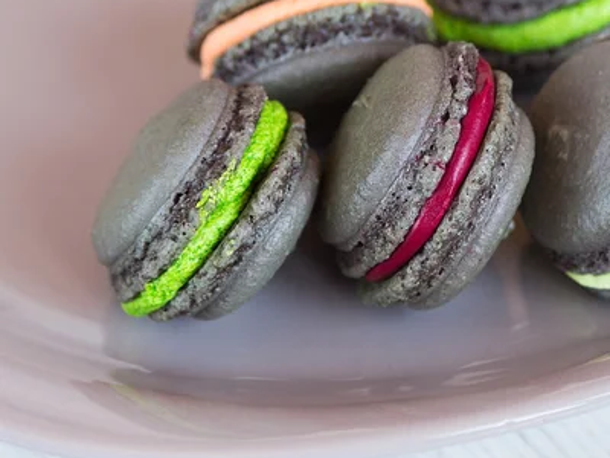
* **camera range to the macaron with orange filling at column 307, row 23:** 0.234 meters.
